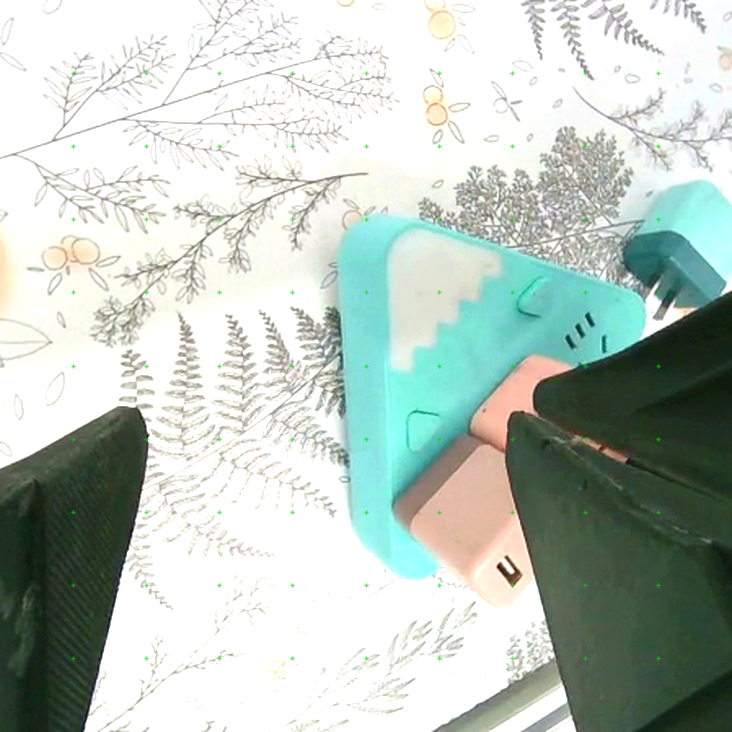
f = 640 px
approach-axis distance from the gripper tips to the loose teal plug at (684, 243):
131 mm
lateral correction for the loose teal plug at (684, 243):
right
